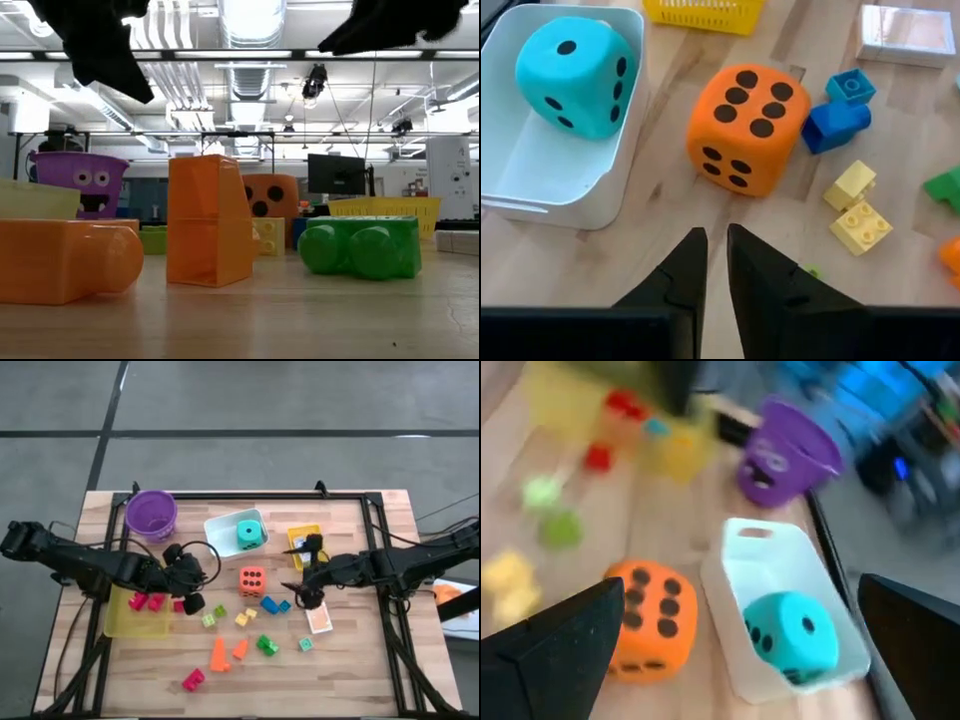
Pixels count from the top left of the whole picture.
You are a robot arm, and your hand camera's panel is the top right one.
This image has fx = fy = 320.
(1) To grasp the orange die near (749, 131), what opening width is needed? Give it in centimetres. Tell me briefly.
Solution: Around 7.5 centimetres across.
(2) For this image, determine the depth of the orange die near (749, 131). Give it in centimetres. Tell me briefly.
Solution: Somewhere near 22.4 centimetres.
